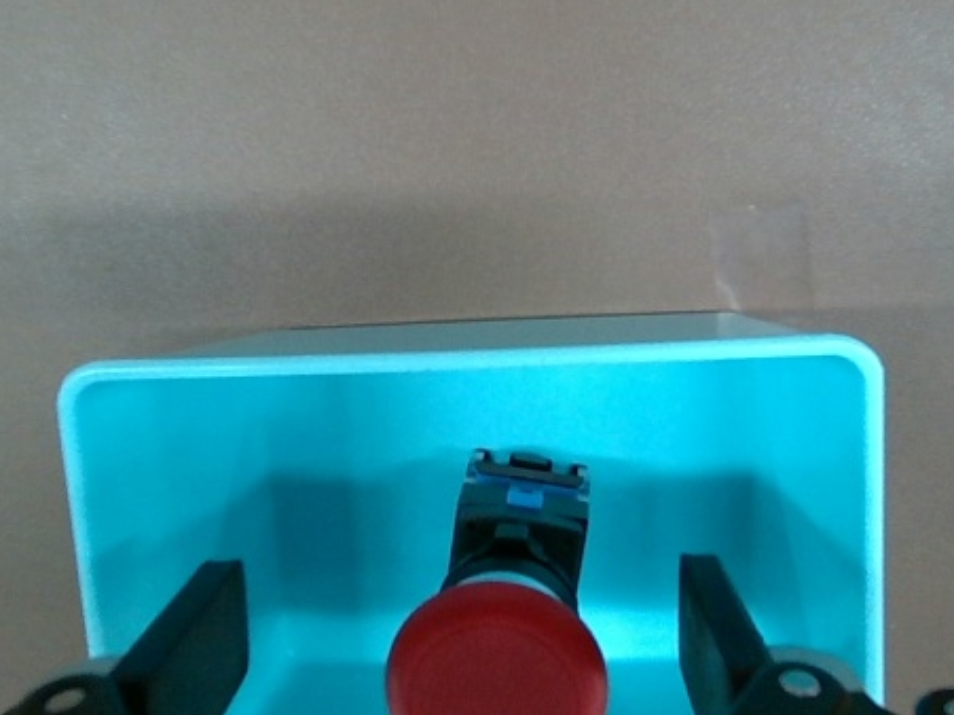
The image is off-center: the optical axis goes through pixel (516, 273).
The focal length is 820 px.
Question: Give the vector from the gripper fingertips to the red button in cm, in the camera frame with x right, y down, z forward.
Answer: 0.7, 0.7, -2.6

